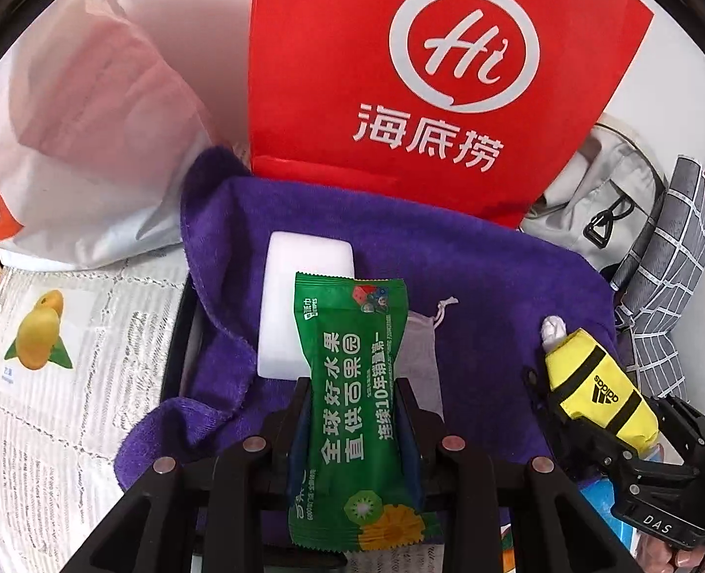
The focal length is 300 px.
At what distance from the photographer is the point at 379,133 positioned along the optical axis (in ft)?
0.55

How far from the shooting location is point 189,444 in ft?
0.38

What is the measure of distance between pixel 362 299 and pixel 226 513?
0.342 feet

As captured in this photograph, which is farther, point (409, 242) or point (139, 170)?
point (409, 242)

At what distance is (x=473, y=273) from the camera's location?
0.750 feet

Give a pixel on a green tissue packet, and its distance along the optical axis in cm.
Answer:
[357,401], 10.5 cm

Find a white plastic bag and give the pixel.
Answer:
[87,141]

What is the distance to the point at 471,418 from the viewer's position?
16.9 cm

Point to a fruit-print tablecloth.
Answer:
(63, 362)

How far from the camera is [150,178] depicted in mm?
141

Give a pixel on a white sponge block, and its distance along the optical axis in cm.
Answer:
(284, 317), 14.1 cm

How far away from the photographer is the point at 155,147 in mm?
133

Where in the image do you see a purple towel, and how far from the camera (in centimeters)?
(480,283), 22.6 centimeters

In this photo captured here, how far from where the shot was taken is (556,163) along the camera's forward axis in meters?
0.17

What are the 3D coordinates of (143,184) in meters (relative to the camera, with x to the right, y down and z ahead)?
(-0.121, -0.062, 0.138)

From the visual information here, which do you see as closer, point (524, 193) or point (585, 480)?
point (585, 480)

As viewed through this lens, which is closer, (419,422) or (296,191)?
(419,422)

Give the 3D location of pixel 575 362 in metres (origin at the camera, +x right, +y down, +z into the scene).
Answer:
(0.154, 0.049, 0.163)

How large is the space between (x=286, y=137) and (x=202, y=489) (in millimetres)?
185

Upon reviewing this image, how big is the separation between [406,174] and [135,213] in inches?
6.96

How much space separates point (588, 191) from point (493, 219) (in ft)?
0.36

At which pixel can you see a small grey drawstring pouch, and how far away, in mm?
(421, 357), 171 mm

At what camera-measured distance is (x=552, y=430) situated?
15.4 cm
